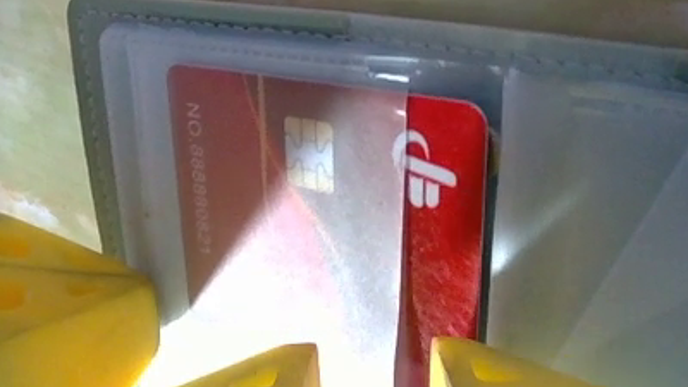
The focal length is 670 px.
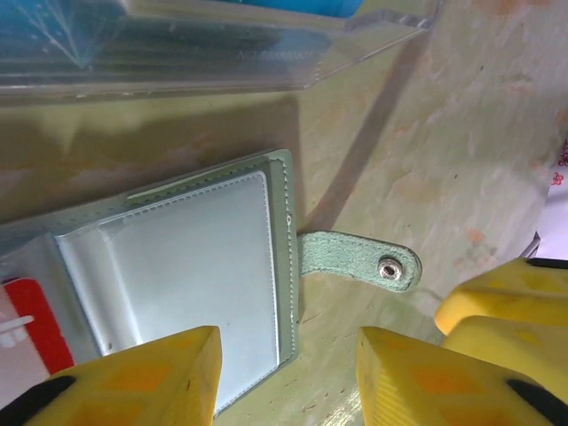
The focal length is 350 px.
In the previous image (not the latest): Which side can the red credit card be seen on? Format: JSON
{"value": "right"}

